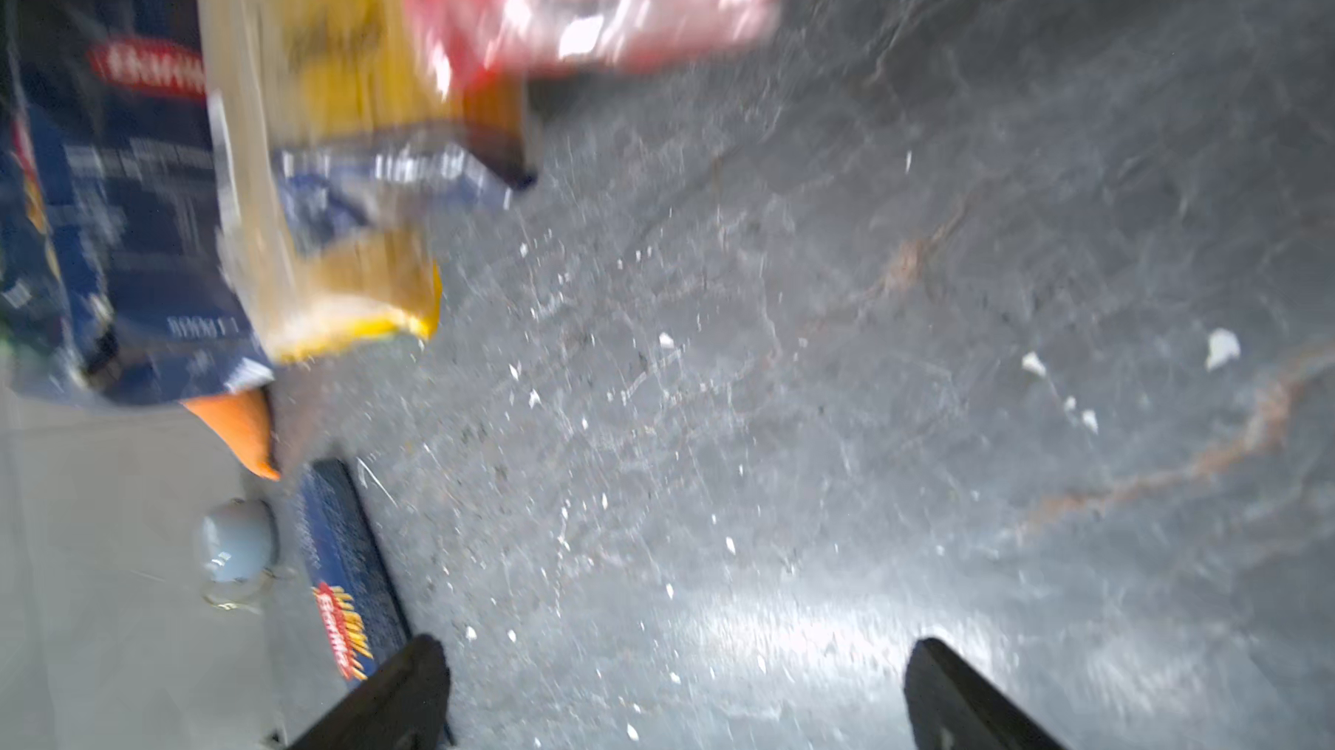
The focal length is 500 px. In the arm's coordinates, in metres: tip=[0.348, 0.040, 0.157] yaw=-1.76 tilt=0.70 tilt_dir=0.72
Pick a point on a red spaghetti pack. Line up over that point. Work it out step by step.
Red spaghetti pack: pixel (514, 1)
Going straight down, the gripper lands at: (858, 478)
Gap right in the image ~ -0.024 m
Gap up in the image ~ 0.113 m
Image right, in the arm's axes = (cos(yaw), sin(yaw)) = (cos(-1.76), sin(-1.76)) = (-0.188, -0.982)
Image up, in the arm's axes = (-sin(yaw), cos(yaw)) = (0.982, -0.188)
Move = gap right * image right + gap up * image up = -0.024 * (-0.188, -0.982) + 0.113 * (0.982, -0.188) = (0.115, 0.002) m
Target = tip + move = (0.348, 0.040) + (0.115, 0.002) = (0.463, 0.042) m
Length of the move = sqrt(0.115**2 + 0.002**2) = 0.115 m
Lined up to begin with (within 0.02 m)? 0.115 >= 0.02, so no
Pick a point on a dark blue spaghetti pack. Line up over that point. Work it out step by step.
Dark blue spaghetti pack: pixel (125, 327)
Going straight down, the gripper lands at: (858, 478)
Gap right in the image ~ -0.195 m
Gap up in the image ~ 0.061 m
Image right, in the arm's axes = (cos(yaw), sin(yaw)) = (cos(-1.76), sin(-1.76)) = (-0.188, -0.982)
Image up, in the arm's axes = (-sin(yaw), cos(yaw)) = (0.982, -0.188)
Move = gap right * image right + gap up * image up = -0.195 * (-0.188, -0.982) + 0.061 * (0.982, -0.188) = (0.097, 0.180) m
Target = tip + move = (0.348, 0.040) + (0.097, 0.180) = (0.445, 0.220) m
Length of the move = sqrt(0.097**2 + 0.180**2) = 0.204 m
Lined up to begin with (within 0.02 m)? 0.204 >= 0.02, so no
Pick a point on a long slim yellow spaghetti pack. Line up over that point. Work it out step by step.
Long slim yellow spaghetti pack: pixel (342, 145)
Going straight down, the gripper lands at: (858, 478)
Gap right in the image ~ -0.084 m
Gap up in the image ~ 0.101 m
Image right, in the arm's axes = (cos(yaw), sin(yaw)) = (cos(-1.76), sin(-1.76)) = (-0.188, -0.982)
Image up, in the arm's axes = (-sin(yaw), cos(yaw)) = (0.982, -0.188)
Move = gap right * image right + gap up * image up = -0.084 * (-0.188, -0.982) + 0.101 * (0.982, -0.188) = (0.115, 0.064) m
Target = tip + move = (0.348, 0.040) + (0.115, 0.064) = (0.463, 0.104) m
Length of the move = sqrt(0.115**2 + 0.064**2) = 0.132 m
Lined up to begin with (within 0.02 m)? 0.132 >= 0.02, so no
